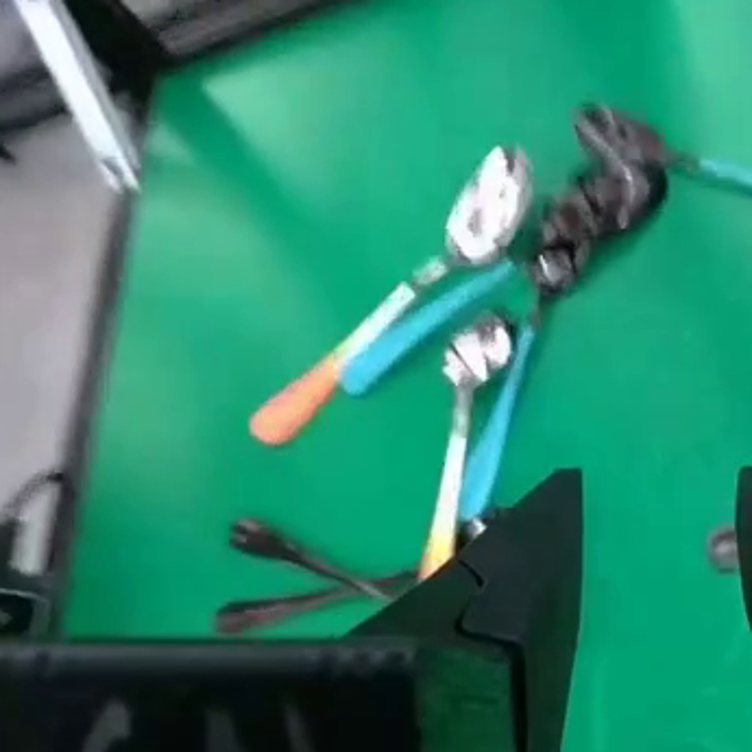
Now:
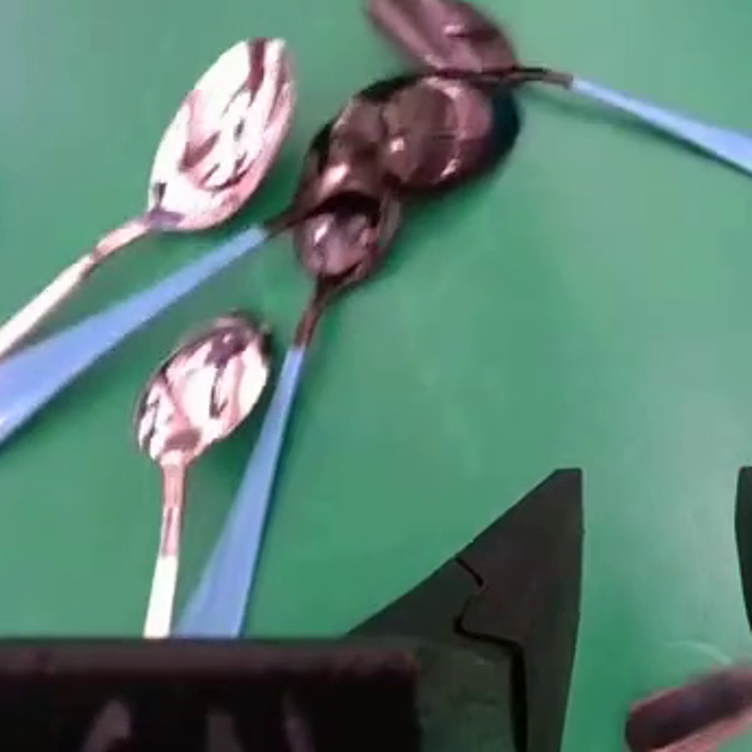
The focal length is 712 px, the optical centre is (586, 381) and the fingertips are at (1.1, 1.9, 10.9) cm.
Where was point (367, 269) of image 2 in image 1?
[570, 283]
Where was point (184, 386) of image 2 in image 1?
[465, 352]
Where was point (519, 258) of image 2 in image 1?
[663, 274]
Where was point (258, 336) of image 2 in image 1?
[505, 325]
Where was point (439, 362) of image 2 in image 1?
[611, 338]
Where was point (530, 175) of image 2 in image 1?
[673, 223]
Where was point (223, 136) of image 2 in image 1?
[491, 208]
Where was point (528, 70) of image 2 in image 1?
[673, 157]
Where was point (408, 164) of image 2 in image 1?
[597, 220]
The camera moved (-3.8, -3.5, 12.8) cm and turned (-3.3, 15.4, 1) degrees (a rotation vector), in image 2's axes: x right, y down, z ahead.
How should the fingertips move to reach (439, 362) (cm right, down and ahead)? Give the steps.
In image 1: (611, 338)
Lens distortion: small
With the camera's turn undone = (611, 338) rotated by (3.3, -15.4, -1) degrees = (415, 296)
Shift in y = 296 - 362 = -66 px
Pixels from centre = 296 - 381 = -85 px
Depth = (focal length · move down - pixels from centre · move ahead) / shift = (712 · (-3.5) - (-85) · 12.8) / (-66) = (-2492 - (-1088)) / (-66) = -1404 / (-66) = 21.3 cm
Right of the camera = (x - centre x) · depth / focal length = (439 - 586) · 21.3 / 712 = -4.4 cm
Down from the camera = (y - centre y) · depth / focal length = (362 - 381) · 21.3 / 712 = -0.6 cm
Offset = (right, down, depth) - fingertips = (-4.4, -0.6, 21.3) - (1.1, 1.9, 10.9) = (-5.5, -2.5, 10.4) cm
Is that point where the fingertips would close? no
